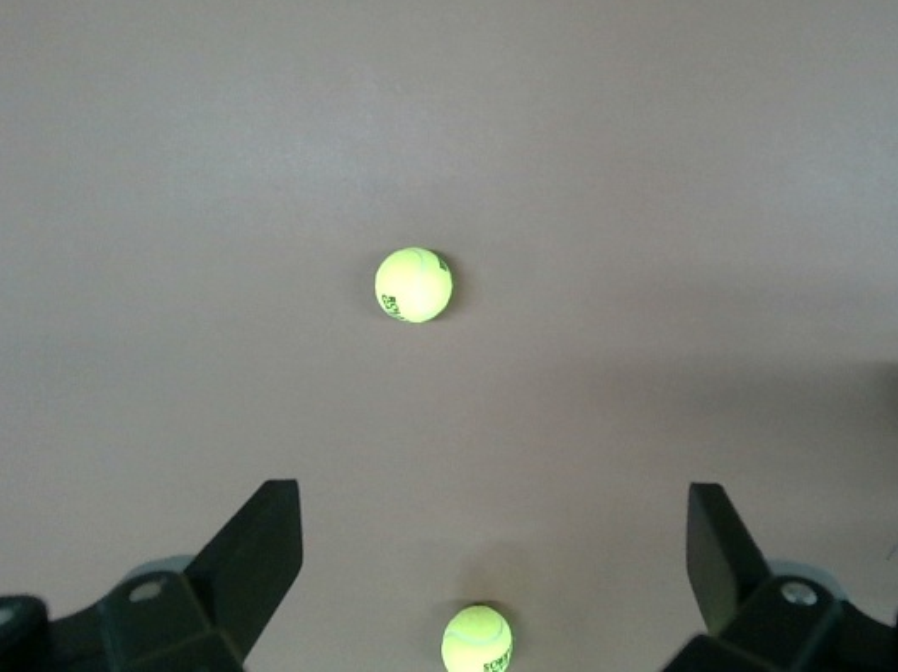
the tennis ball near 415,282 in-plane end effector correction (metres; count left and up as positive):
+0.09, +0.02
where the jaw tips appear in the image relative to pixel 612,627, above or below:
above
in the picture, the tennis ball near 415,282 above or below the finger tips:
above
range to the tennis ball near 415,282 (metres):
0.57
